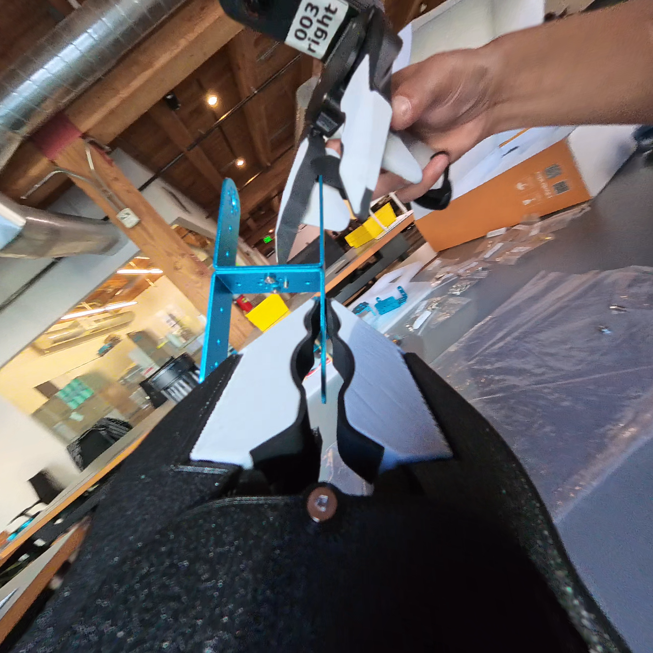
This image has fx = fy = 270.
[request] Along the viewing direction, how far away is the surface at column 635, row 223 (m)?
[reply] 0.267m.
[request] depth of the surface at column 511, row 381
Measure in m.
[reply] 0.217m.
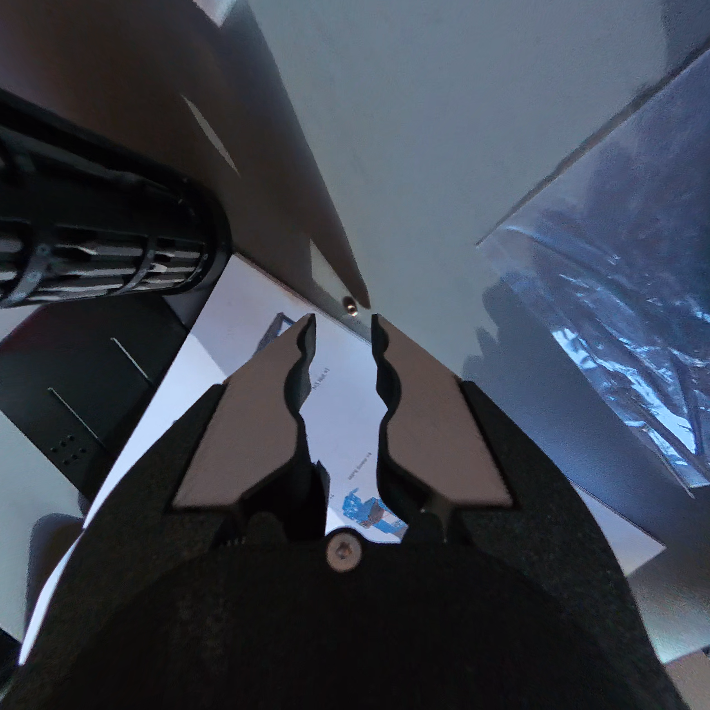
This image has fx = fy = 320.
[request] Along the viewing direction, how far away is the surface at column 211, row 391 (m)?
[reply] 0.089m.
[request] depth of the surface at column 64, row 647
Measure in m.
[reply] 0.045m.
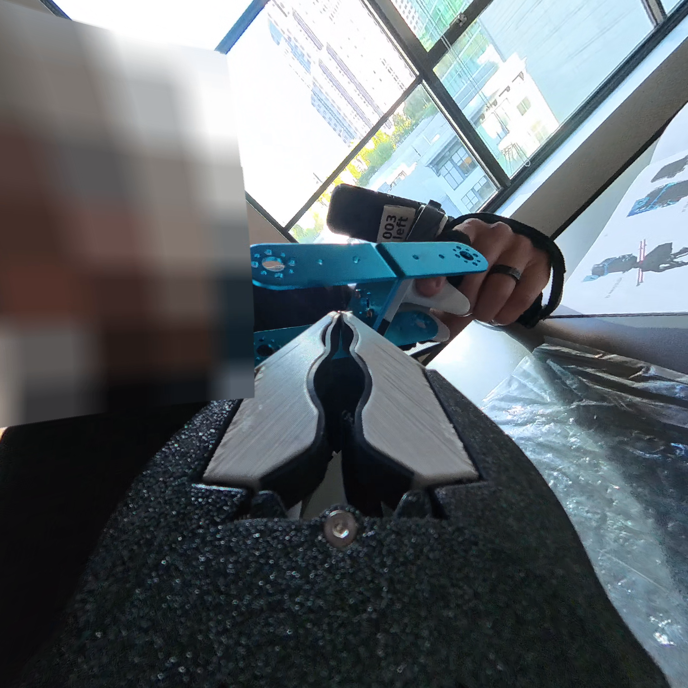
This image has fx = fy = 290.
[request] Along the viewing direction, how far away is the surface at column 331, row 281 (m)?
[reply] 0.112m.
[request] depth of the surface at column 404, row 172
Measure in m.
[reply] 1.821m.
